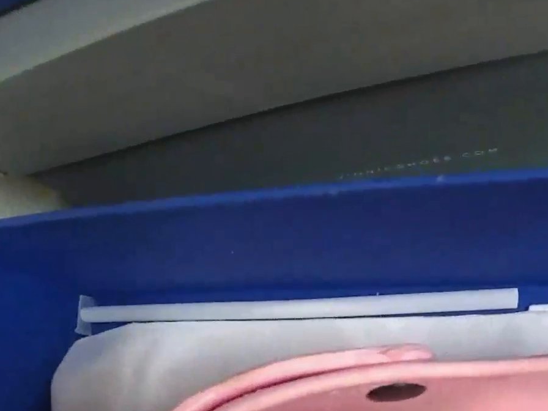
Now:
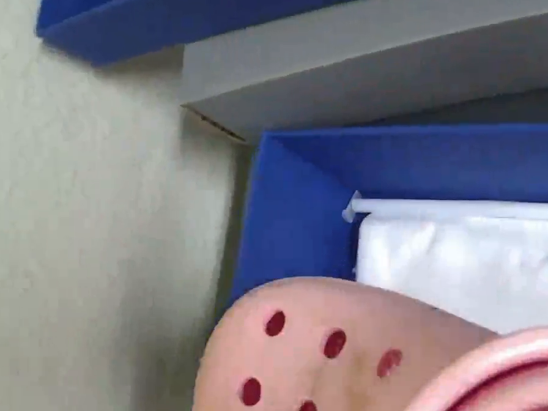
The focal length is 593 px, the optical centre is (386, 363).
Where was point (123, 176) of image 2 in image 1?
out of view
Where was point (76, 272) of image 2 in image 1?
out of view
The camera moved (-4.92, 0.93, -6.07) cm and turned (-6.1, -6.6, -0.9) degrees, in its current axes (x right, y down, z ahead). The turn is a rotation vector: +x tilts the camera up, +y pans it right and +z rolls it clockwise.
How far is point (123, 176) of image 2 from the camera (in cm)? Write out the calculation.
Match in image 1: out of view, so can't triangulate
Depth by eye ≈ 29.2 cm
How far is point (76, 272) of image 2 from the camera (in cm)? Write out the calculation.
Match in image 1: out of view, so can't triangulate
Depth by eye ≈ 27.3 cm
